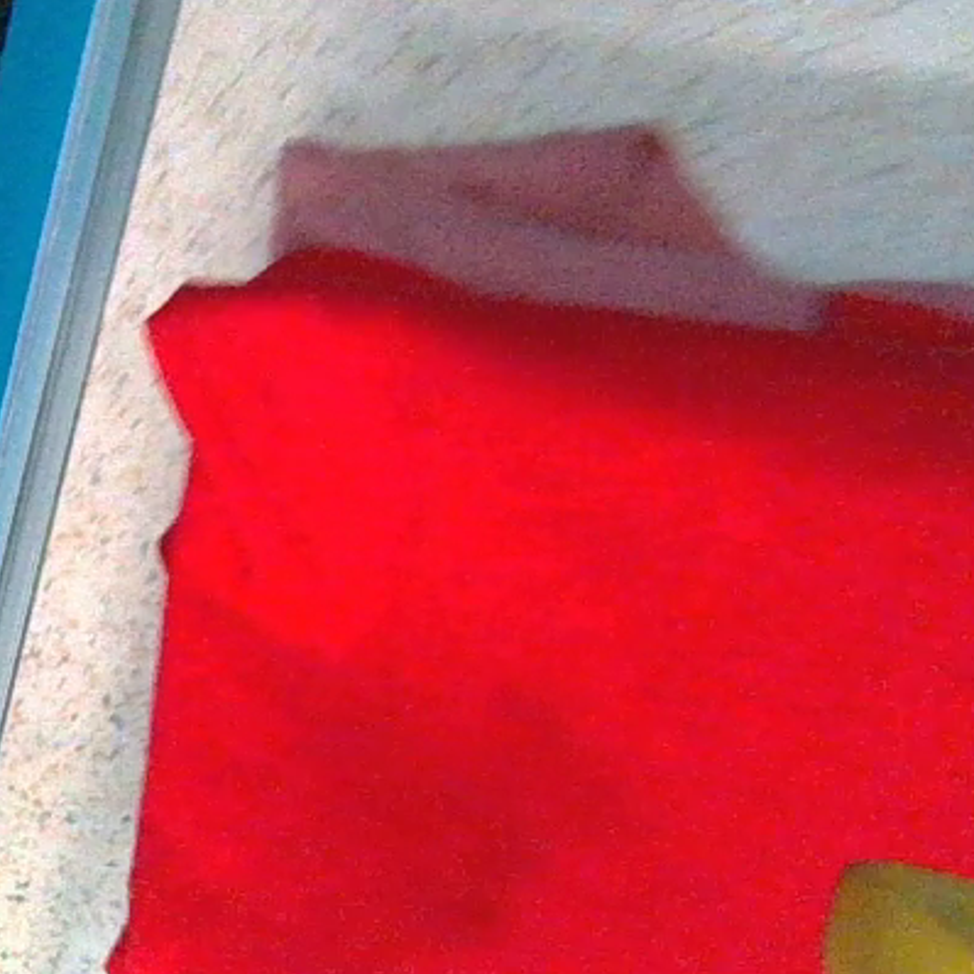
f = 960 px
how far forward must the claw go to be level with the dusty-pink t-shirt at [512, 199]
A. 14.3 inches B. 6.9 inches C. 9.9 inches
Answer: B.
how much up/down does the arm need to go, in the tool frame, to face the dusty-pink t-shirt at [512, 199] straight on
A. up 1.9 inches B. down 1.9 inches
Answer: A.
What is the projected distance from the fingertips to the red t-shirt at [613, 688] along the approach direction?
A. 2.8 inches B. 5.1 inches C. 16.0 inches D. 9.0 inches
Answer: A.
how much do we shift the wrist sideways to center the fingers on the red t-shirt at [613, 688]
A. left 1.6 inches B. right 1.6 inches
Answer: B.
Is the dusty-pink t-shirt at [512, 199] on the left or right of the gripper as seen in the photo?
A. right B. left
Answer: A.
